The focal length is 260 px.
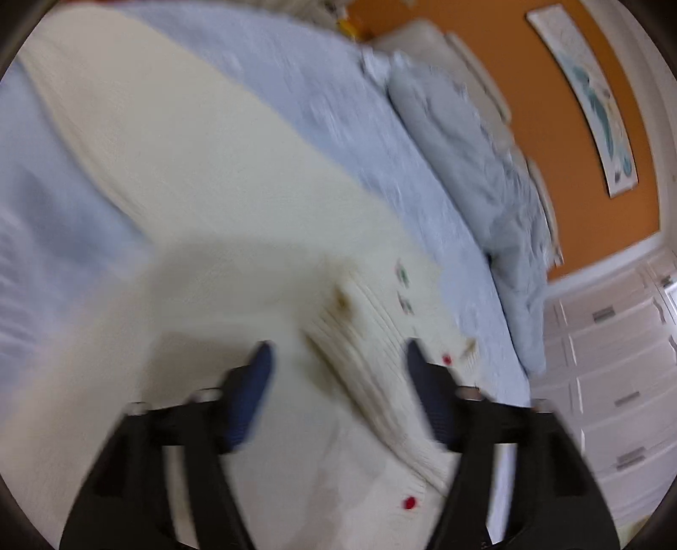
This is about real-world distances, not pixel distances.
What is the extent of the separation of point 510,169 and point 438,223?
3.229 feet

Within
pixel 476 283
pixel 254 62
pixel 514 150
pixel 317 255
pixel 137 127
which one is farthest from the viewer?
pixel 514 150

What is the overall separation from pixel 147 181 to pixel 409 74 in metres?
1.058

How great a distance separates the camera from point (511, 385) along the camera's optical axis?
2.087 ft

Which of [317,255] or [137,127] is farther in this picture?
[317,255]

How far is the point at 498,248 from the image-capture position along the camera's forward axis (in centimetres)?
71.7

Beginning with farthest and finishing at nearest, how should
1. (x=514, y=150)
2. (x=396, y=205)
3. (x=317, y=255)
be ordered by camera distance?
(x=514, y=150) → (x=396, y=205) → (x=317, y=255)

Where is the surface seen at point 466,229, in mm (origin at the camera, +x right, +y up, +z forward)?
(379, 133, 699)

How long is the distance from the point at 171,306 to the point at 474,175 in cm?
84.9

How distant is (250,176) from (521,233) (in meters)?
0.861

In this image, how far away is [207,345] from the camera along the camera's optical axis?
119mm

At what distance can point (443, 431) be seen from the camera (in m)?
0.072

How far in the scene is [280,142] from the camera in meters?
0.215

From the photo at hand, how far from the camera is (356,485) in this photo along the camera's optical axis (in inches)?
5.78

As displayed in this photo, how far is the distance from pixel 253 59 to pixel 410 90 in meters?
0.491

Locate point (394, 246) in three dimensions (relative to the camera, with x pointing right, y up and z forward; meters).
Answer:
(0.063, 0.032, 0.292)

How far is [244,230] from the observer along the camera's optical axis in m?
0.160

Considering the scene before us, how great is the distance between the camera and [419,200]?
449 mm

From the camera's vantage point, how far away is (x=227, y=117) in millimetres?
175

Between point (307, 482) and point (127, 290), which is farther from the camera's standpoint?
point (307, 482)

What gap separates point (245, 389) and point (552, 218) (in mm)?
1987

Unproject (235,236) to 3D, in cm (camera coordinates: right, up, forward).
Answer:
(-6.4, 2.4, 15.3)

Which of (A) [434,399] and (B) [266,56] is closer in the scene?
(A) [434,399]
